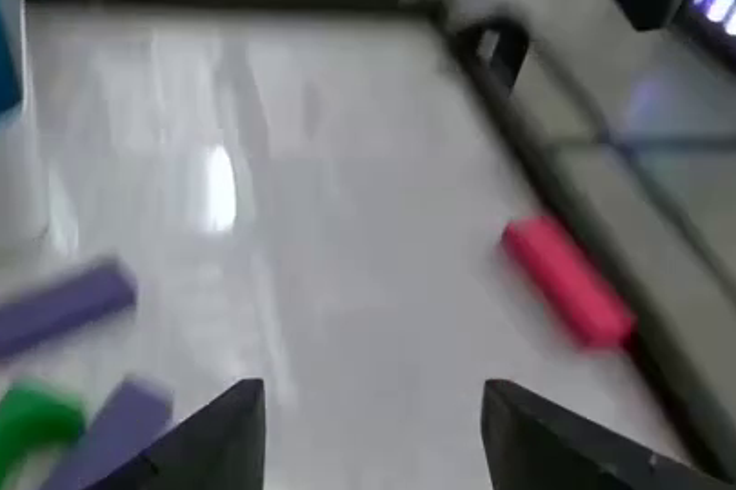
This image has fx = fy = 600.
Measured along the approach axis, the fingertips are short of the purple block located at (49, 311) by 17.1 centimetres.
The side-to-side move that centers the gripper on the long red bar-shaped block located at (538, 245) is 12.7 centimetres right.
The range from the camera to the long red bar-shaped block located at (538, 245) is 36.0 centimetres.
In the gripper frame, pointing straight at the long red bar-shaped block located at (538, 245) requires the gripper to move down.
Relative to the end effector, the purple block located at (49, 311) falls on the left.
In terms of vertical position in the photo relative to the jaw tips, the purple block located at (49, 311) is further up.
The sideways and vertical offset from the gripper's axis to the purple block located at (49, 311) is 13.6 centimetres left and 4.4 centimetres down.
